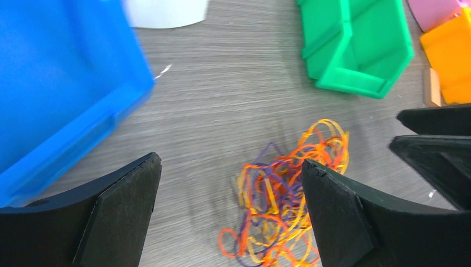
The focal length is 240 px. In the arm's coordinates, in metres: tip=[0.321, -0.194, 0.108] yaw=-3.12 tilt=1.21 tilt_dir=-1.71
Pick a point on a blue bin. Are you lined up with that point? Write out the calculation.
Blue bin: pixel (75, 80)
Going straight down, the gripper lands at: (192, 180)
Gap right in the picture ~ -0.112 m
Gap up in the picture ~ 0.080 m
Picture right, in the arm's axes = (cos(yaw), sin(yaw)) = (cos(-3.12), sin(-3.12)) = (-1.000, -0.022)
Picture up, in the arm's axes = (-sin(yaw), cos(yaw)) = (0.022, -1.000)
Move = gap right * picture right + gap up * picture up = -0.112 * (-1.000, -0.022) + 0.080 * (0.022, -1.000) = (0.114, -0.078) m
Target = tip + move = (0.321, -0.194) + (0.114, -0.078) = (0.435, -0.272) m
Length of the move = sqrt(0.114**2 + (-0.078)**2) = 0.138 m
Lined up (within 0.02 m)? 0.138 >= 0.02, so no
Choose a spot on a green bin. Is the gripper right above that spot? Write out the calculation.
Green bin: pixel (359, 49)
Going straight down, the gripper lands at: (192, 180)
Gap right in the picture ~ 0.249 m
Gap up in the picture ~ 0.214 m
Picture right, in the arm's axes = (cos(yaw), sin(yaw)) = (cos(-3.12), sin(-3.12)) = (-1.000, -0.022)
Picture up, in the arm's axes = (-sin(yaw), cos(yaw)) = (0.022, -1.000)
Move = gap right * picture right + gap up * picture up = 0.249 * (-1.000, -0.022) + 0.214 * (0.022, -1.000) = (-0.244, -0.219) m
Target = tip + move = (0.321, -0.194) + (-0.244, -0.219) = (0.077, -0.413) m
Length of the move = sqrt((-0.244)**2 + (-0.219)**2) = 0.328 m
Lined up (within 0.02 m)? 0.328 >= 0.02, so no
